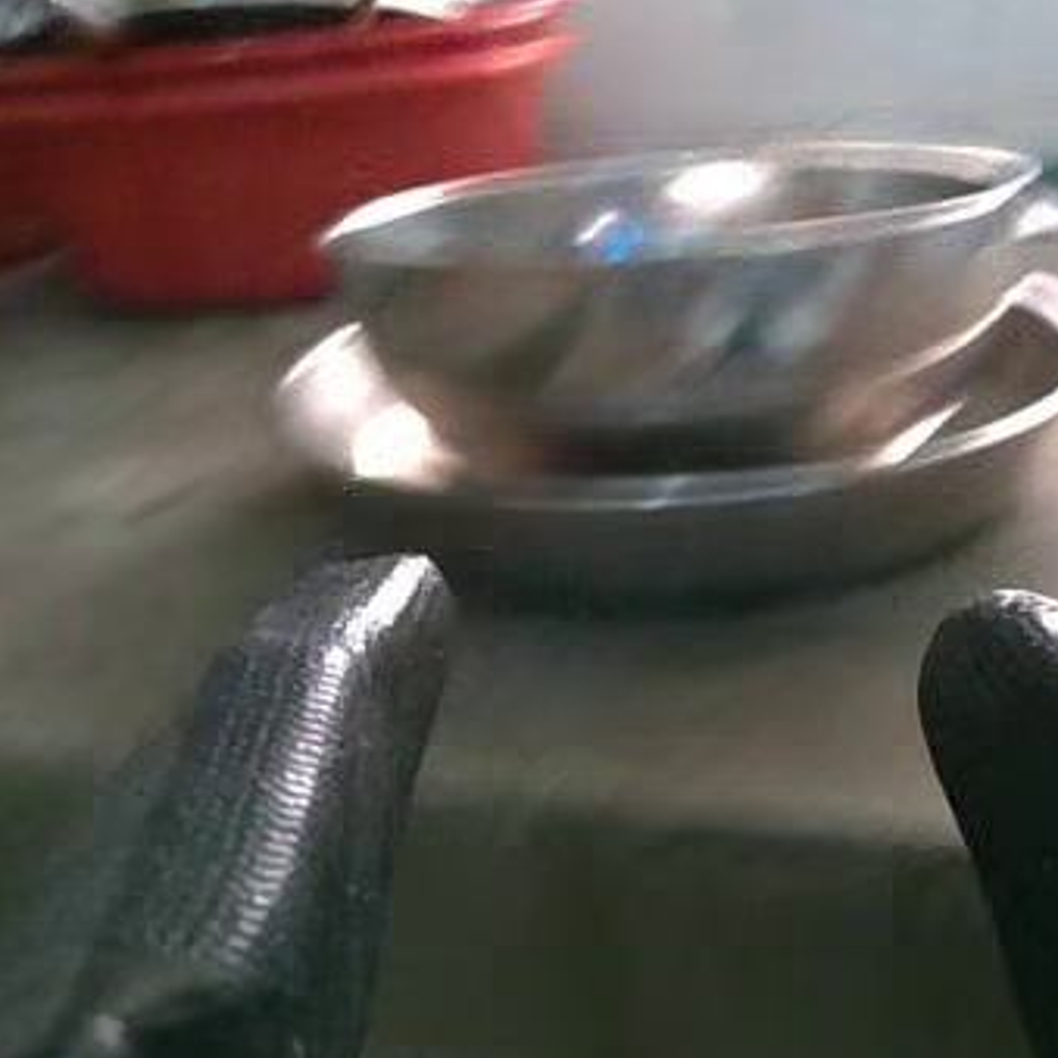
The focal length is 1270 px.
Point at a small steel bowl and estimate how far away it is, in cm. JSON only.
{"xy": [688, 310], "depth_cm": 21.5}
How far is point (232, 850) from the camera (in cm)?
6.2
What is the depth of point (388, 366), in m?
0.241
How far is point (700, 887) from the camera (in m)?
0.187
